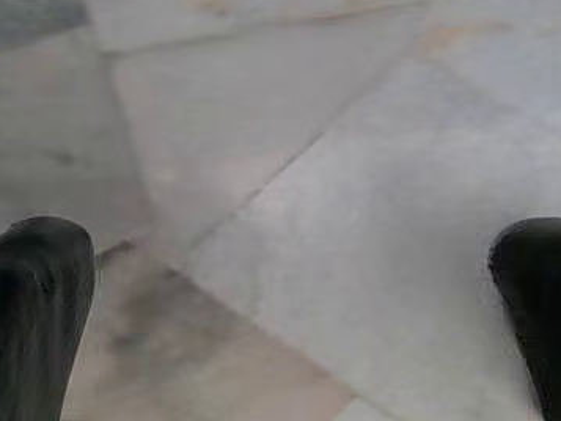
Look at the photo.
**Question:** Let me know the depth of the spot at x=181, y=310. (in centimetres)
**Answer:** 65.9 centimetres

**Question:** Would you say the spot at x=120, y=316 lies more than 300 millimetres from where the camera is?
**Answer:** yep

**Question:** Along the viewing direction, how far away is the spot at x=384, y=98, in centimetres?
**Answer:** 61.4 centimetres

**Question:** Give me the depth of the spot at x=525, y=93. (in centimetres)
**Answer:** 59.4 centimetres

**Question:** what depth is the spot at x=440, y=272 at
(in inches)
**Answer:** 24.1 inches

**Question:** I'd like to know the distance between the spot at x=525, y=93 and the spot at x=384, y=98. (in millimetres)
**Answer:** 128 millimetres

